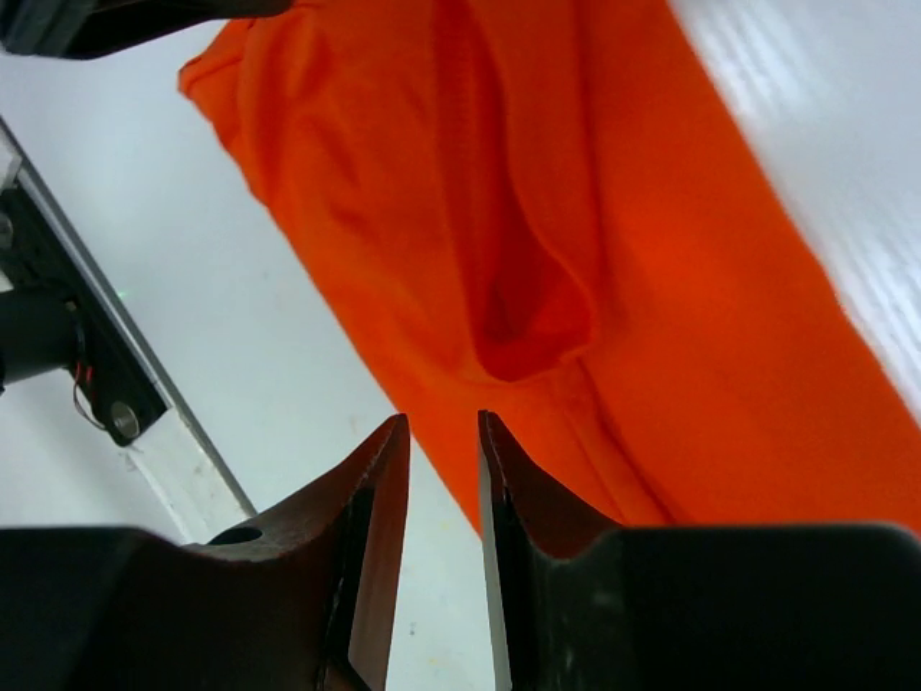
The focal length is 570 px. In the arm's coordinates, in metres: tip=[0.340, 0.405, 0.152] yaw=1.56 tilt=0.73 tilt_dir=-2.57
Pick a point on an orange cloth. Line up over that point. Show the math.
Orange cloth: pixel (520, 193)
Where the gripper would land: (554, 337)
Gap right in the image ≈ -0.016 m
Gap up in the image ≈ 0.056 m
Image right, in the arm's axes = (cos(yaw), sin(yaw)) = (cos(1.56), sin(1.56)) = (0.011, 1.000)
Image up, in the arm's axes = (-sin(yaw), cos(yaw)) = (-1.000, 0.011)
Move = gap right × image right + gap up × image up = -0.016 × (0.011, 1.000) + 0.056 × (-1.000, 0.011) = (-0.056, -0.015) m
Target = tip + move = (0.340, 0.405) + (-0.056, -0.015) = (0.284, 0.390) m
Length of the move = √((-0.056)² + (-0.015)²) = 0.058 m
Lined up before moving (within 0.02 m)? 0.058 ≥ 0.02, so no
